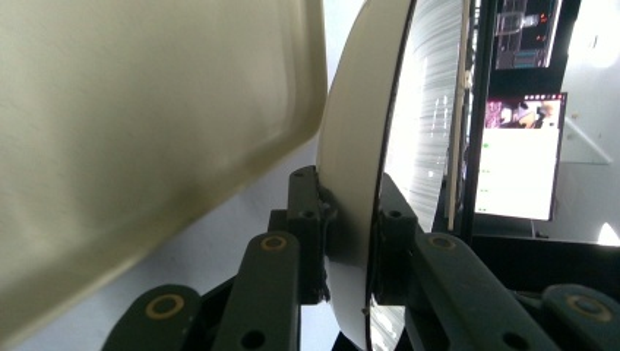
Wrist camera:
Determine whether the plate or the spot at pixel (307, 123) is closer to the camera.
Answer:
plate
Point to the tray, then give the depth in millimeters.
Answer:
(145, 132), 102mm
